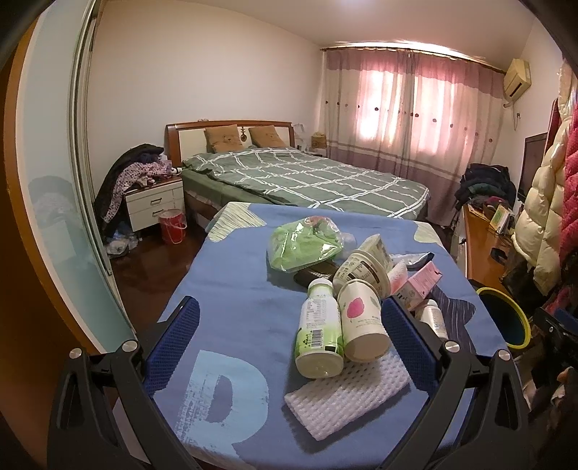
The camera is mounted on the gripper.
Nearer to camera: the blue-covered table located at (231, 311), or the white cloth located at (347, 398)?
the white cloth
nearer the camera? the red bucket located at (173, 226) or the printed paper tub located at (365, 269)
the printed paper tub
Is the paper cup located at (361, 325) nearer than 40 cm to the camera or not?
yes
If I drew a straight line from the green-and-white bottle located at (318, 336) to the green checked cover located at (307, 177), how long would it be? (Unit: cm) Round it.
approx. 175 cm
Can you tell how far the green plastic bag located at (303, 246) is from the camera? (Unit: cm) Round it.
approx. 40 cm
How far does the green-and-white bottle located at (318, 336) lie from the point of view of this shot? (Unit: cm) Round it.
approx. 22 cm
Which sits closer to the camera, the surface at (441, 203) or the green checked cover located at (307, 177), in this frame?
the green checked cover located at (307, 177)
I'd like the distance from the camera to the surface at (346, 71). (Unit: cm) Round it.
approx. 281 cm
